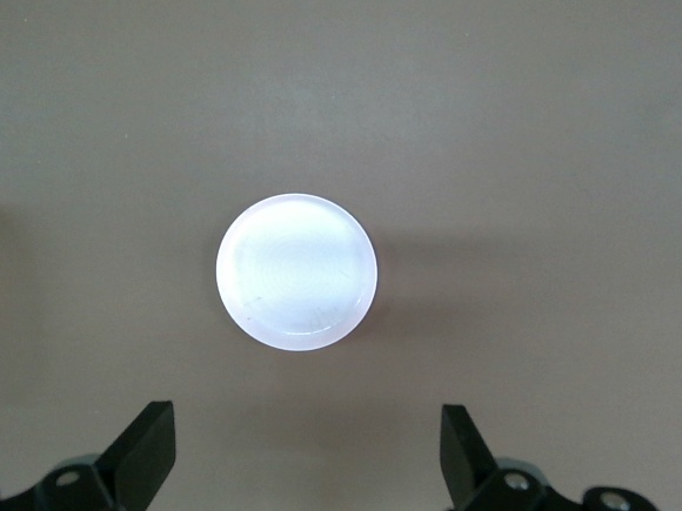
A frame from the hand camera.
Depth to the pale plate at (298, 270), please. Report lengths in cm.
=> 53.6 cm.
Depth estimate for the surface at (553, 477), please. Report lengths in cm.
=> 57.3 cm.
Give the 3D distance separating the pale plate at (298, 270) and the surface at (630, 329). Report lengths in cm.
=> 40.2 cm.
